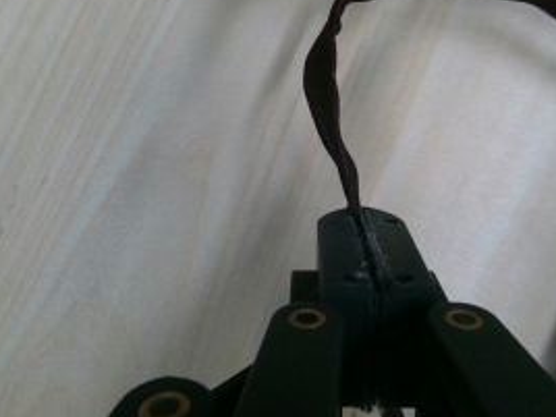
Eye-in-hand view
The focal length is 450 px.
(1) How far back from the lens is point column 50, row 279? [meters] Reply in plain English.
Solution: The camera sees point column 50, row 279 at a depth of 0.138 meters.
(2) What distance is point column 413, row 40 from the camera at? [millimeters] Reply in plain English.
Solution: Looking through the camera, point column 413, row 40 is about 136 millimeters away.
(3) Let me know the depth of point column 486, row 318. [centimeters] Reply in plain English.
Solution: In this image, the depth of point column 486, row 318 is roughly 7.2 centimeters.
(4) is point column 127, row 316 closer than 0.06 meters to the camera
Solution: no
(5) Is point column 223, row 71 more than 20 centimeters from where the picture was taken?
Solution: no
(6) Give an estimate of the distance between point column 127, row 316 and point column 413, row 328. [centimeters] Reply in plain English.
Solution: A straight line from point column 127, row 316 to point column 413, row 328 would be 9.0 centimeters long.
